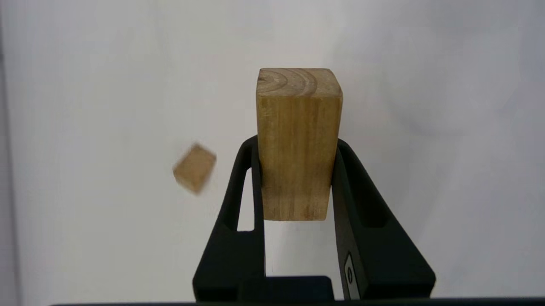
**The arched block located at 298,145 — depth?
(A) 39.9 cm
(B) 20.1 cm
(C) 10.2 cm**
C

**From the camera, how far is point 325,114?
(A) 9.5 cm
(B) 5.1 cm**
A

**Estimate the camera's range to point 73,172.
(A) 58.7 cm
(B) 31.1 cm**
B

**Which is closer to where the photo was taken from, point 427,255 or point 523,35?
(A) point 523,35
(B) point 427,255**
A

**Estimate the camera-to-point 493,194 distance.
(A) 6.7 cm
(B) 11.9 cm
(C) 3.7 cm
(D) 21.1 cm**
D

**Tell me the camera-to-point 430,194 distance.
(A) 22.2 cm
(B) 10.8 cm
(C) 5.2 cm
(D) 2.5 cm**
A

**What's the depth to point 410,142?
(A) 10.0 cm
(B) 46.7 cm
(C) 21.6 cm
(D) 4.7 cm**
C

